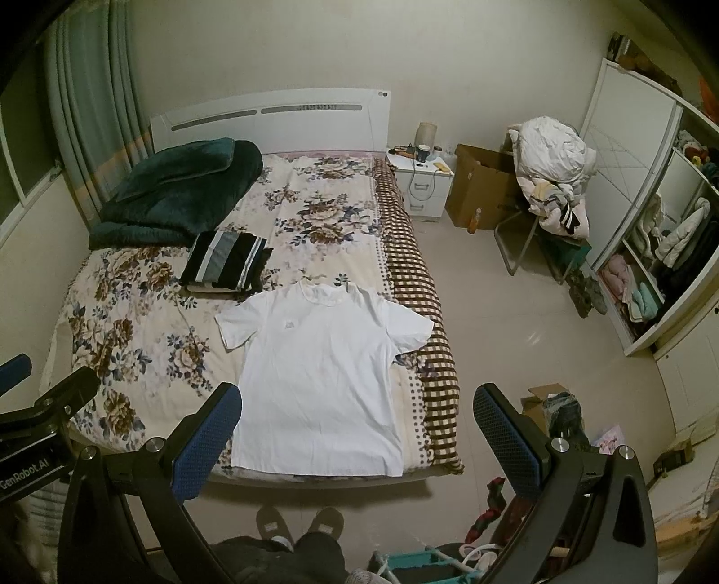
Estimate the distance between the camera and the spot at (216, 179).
roughly 115 cm
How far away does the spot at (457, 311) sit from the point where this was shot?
roughly 163 cm
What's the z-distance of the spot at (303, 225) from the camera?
roughly 119 cm
